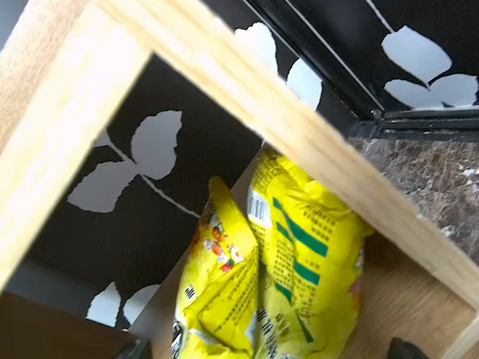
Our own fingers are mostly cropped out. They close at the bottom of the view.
Along the gripper's pointing direction, the yellow fertilizer bag seen at (272, 276) lies ahead of the fingertips by 5 cm.
